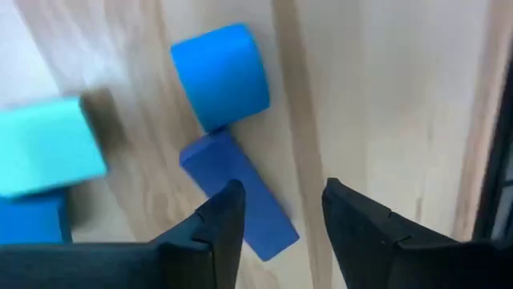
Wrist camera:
Question: How far do the arm's fingertips sit from the blue blocks at pixel column 220, row 76? Report lengths in inches. Number only.
Answer: 2.1

